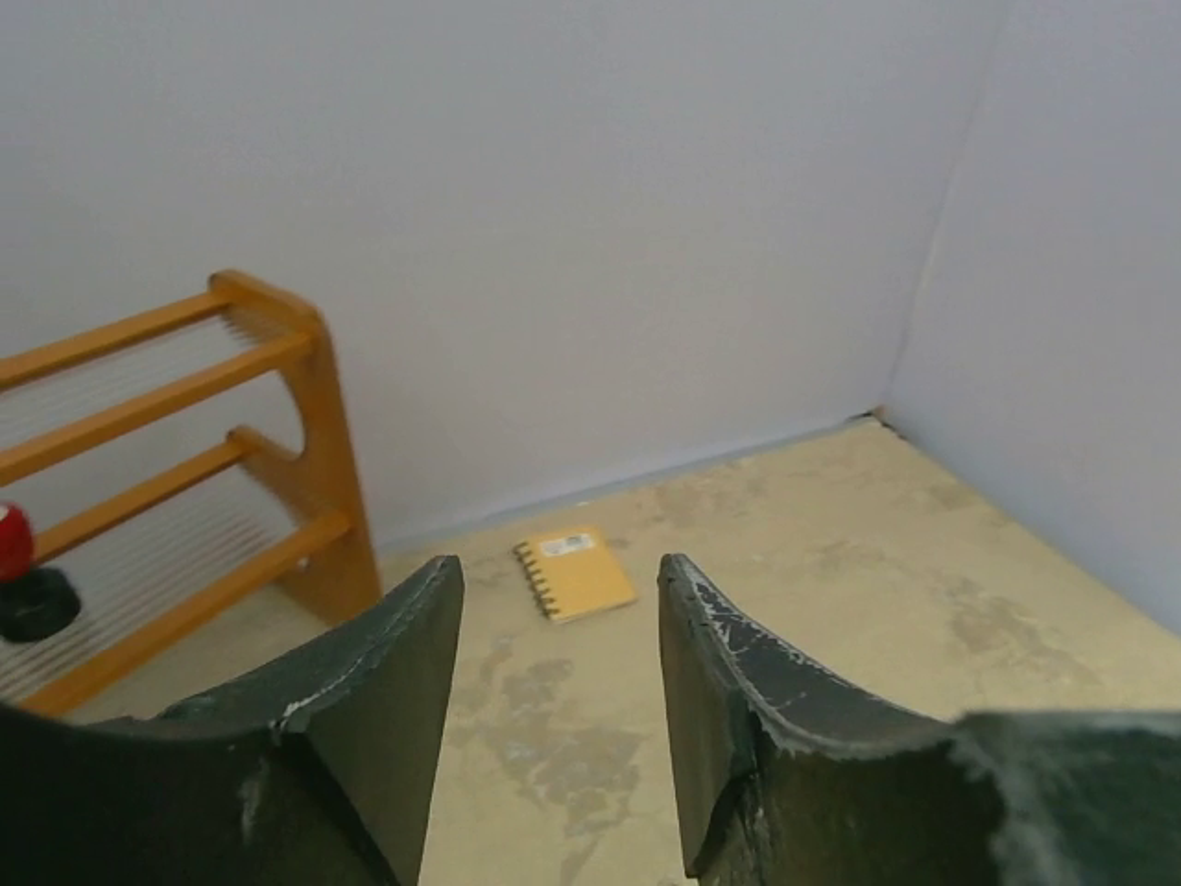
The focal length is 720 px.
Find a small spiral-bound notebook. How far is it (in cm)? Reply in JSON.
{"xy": [576, 573], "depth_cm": 65.9}
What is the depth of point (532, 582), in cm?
65.7
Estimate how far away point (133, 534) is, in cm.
48.1
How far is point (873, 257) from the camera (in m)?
0.80
